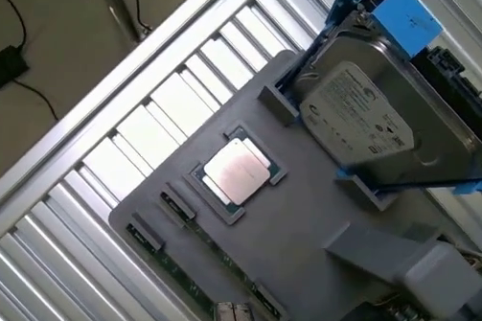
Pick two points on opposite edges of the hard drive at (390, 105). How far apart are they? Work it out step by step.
Physical size ≈ 10.1 cm
Endpoints: (327, 34), (459, 181)
Apparent size = √((459 - 327)² + (181 - 34)²) = 198 px
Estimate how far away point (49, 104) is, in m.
1.145
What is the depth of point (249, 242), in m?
0.313
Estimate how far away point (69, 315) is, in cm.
32.4
